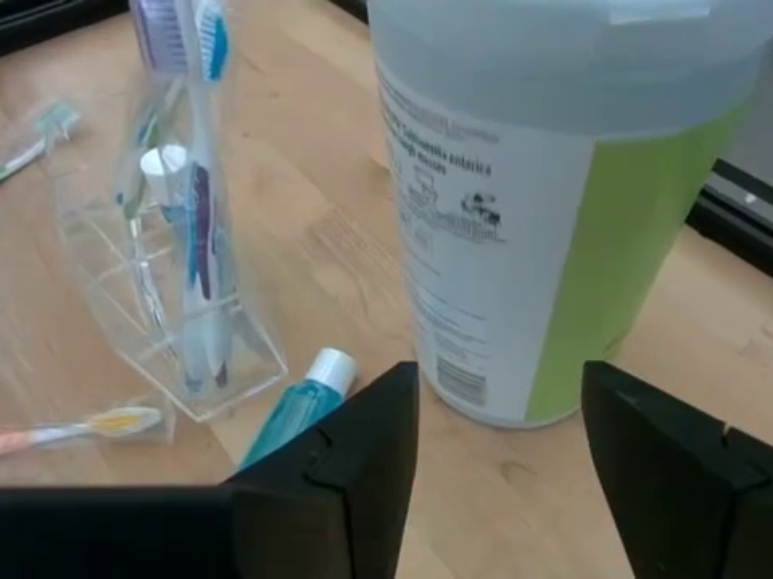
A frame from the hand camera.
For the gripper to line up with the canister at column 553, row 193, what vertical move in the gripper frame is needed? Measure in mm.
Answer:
Estimate: 34 mm up.
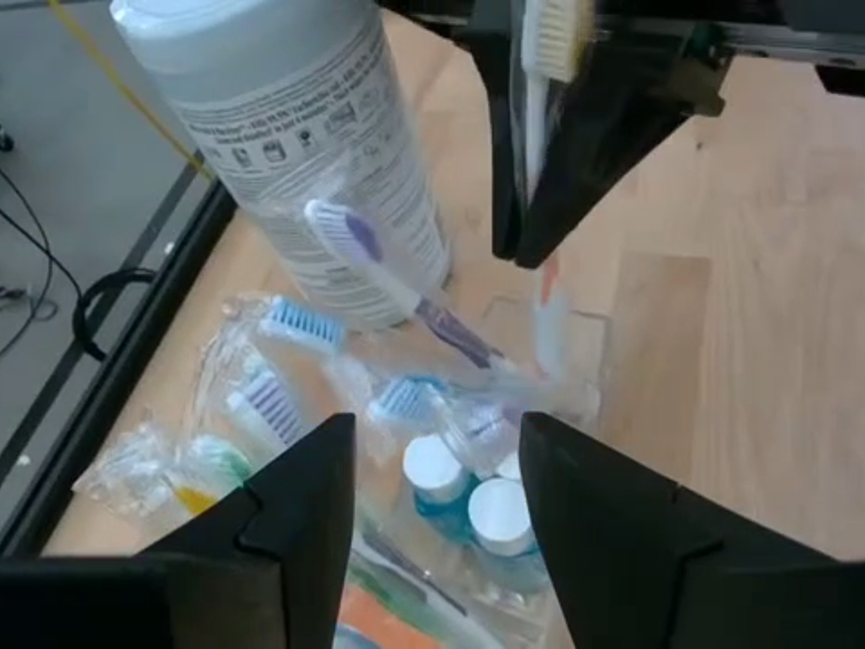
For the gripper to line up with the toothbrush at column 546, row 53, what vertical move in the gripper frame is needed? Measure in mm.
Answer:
Estimate: 72 mm up.
